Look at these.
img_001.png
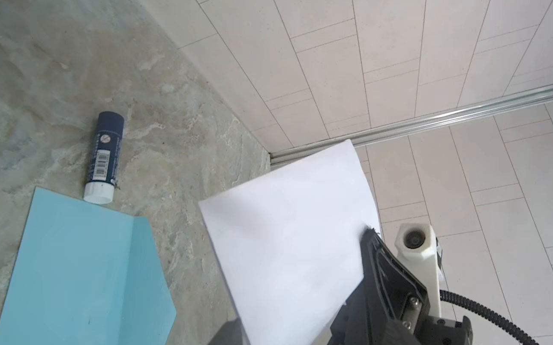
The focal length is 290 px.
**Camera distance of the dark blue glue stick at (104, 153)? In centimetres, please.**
34.0

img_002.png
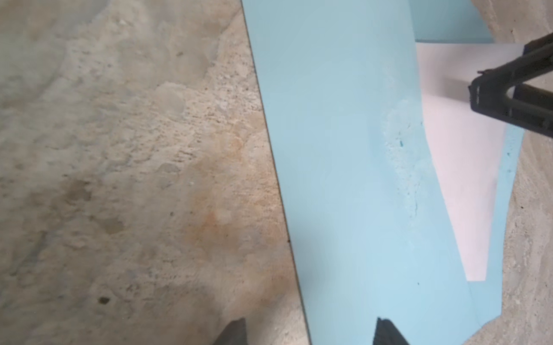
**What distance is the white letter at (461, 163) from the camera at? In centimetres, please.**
17.2

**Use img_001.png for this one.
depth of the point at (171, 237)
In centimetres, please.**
44.1

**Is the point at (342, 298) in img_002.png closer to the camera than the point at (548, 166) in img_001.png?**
Yep.

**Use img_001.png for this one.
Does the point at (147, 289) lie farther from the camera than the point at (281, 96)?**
Nope.

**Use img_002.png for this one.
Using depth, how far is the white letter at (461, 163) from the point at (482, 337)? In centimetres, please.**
10.3

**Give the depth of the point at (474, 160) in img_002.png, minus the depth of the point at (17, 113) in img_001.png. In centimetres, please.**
-11.0

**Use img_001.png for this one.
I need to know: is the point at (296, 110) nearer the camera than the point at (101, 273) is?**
Nope.

